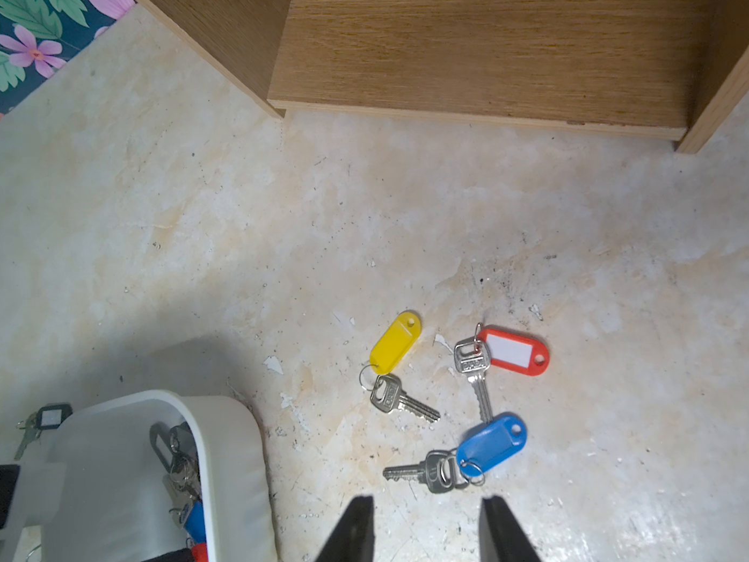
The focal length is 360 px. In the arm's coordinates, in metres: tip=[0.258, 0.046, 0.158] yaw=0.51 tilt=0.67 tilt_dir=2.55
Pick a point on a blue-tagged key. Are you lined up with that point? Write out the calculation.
Blue-tagged key: pixel (499, 441)
Going straight down, the gripper lands at: (490, 427)
Error right in the image ≈ 0.005 m
Error up in the image ≈ -0.008 m
Image right, in the arm's axes = (cos(yaw), sin(yaw)) = (cos(0.51), sin(0.51)) = (0.873, 0.488)
Image up, in the arm's axes = (-sin(yaw), cos(yaw)) = (-0.488, 0.873)
Move = error right × image right + error up × image up = 0.005 × (0.873, 0.488) + (-0.008) × (-0.488, 0.873) = (0.008, -0.005) m
New position = tip + move = (0.258, 0.046) + (0.008, -0.005) = (0.266, 0.041) m
Length of the move = √(0.008² + (-0.005)²) = 0.009 m
Lined up (within 0.02 m)? 0.009 < 0.02, so yes
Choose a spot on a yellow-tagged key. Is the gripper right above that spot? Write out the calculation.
Yellow-tagged key: pixel (402, 333)
Going straight down, the gripper lands at: (490, 427)
Error right in the image ≈ -0.061 m
Error up in the image ≈ 0.057 m
Image right, in the arm's axes = (cos(yaw), sin(yaw)) = (cos(0.51), sin(0.51)) = (0.873, 0.488)
Image up, in the arm's axes = (-sin(yaw), cos(yaw)) = (-0.488, 0.873)
Move = error right × image right + error up × image up = -0.061 × (0.873, 0.488) + 0.057 × (-0.488, 0.873) = (-0.081, 0.020) m
New position = tip + move = (0.258, 0.046) + (-0.081, 0.020) = (0.177, 0.066) m
Length of the move = √((-0.081)² + 0.020²) = 0.083 m
Lined up (within 0.02 m)? 0.083 ≥ 0.02, so no
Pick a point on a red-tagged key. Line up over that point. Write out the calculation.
Red-tagged key: pixel (520, 353)
Going straight down, the gripper lands at: (490, 427)
Error right in the image ≈ 0.019 m
Error up in the image ≈ 0.044 m
Image right, in the arm's axes = (cos(yaw), sin(yaw)) = (cos(0.51), sin(0.51)) = (0.873, 0.488)
Image up, in the arm's axes = (-sin(yaw), cos(yaw)) = (-0.488, 0.873)
Move = error right × image right + error up × image up = 0.019 × (0.873, 0.488) + 0.044 × (-0.488, 0.873) = (-0.005, 0.048) m
New position = tip + move = (0.258, 0.046) + (-0.005, 0.048) = (0.253, 0.094) m
Length of the move = √((-0.005)² + 0.048²) = 0.048 m
Lined up before moving (within 0.02 m)? 0.048 ≥ 0.02, so no
